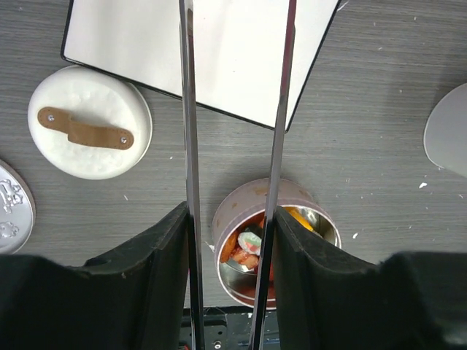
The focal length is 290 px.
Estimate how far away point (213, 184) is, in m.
0.326
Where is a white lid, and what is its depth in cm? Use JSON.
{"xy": [99, 100], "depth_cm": 25.3}
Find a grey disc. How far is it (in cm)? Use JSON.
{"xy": [17, 202], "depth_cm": 29.9}
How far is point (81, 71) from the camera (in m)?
0.246
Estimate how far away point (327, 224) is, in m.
0.330
